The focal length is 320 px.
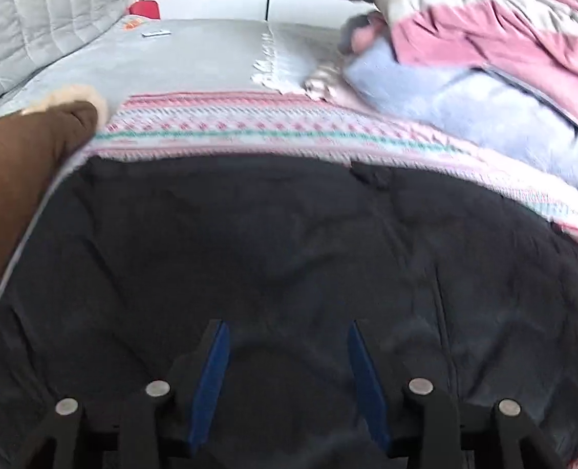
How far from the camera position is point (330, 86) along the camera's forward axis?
0.513 m

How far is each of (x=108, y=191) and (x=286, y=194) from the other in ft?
0.546

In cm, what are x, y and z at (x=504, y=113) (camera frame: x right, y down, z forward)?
(36.6, -21.3, 41.8)

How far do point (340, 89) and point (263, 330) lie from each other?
0.449 metres

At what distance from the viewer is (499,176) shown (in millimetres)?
449

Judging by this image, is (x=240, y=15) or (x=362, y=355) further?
(x=240, y=15)

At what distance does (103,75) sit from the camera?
56.4cm

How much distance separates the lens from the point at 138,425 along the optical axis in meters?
0.058

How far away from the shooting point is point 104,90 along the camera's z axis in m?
0.500

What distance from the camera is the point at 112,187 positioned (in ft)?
0.858

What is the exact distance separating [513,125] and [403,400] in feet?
1.816

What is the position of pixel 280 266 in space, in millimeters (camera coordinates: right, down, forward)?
(-7, 24, 235)

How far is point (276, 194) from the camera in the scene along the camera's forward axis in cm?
27.8

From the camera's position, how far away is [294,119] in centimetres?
47.1

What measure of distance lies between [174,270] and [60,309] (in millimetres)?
90

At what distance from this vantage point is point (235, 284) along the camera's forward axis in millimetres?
220

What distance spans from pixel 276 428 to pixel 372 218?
7.71 inches

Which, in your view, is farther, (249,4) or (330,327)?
(249,4)

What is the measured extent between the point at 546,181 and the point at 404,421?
644 millimetres

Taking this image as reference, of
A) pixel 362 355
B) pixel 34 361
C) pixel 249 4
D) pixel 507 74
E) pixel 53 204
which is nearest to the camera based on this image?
pixel 362 355

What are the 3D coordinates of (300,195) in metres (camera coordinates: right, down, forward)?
(0.010, -0.035, 0.281)

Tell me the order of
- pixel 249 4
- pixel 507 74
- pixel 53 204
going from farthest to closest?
pixel 249 4, pixel 507 74, pixel 53 204

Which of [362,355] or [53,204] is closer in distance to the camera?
[362,355]
